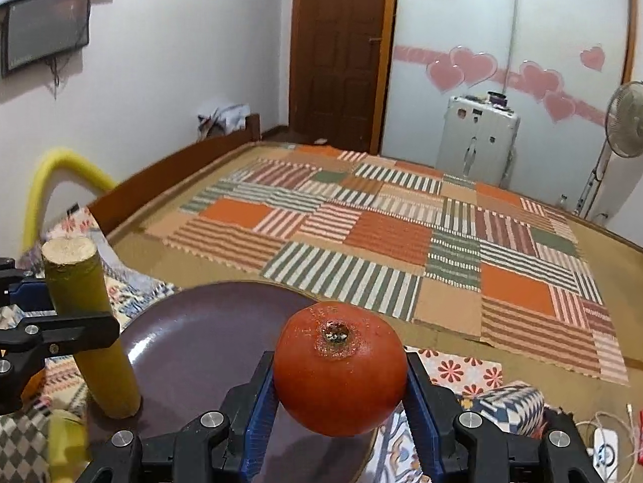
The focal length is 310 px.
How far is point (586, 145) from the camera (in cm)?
129.6
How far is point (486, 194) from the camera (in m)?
0.950
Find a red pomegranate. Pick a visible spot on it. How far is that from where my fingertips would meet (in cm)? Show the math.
Where the fingertips would meet: at (339, 372), depth ≈ 12.9 cm
Red pomegranate: at (339, 370), depth ≈ 9.0 cm
Forward = object depth - fingertip depth = 9.0 - 12.9 = -3.9 cm
Right of the fingertips ≈ 0.0 cm
Down from the fingertips ≈ -1.2 cm
Total distance = √(forward² + right² + down²) = √((-3.9)² + 0.0² + (-1.2)²) = 4.1 cm
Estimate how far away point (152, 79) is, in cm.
110.8
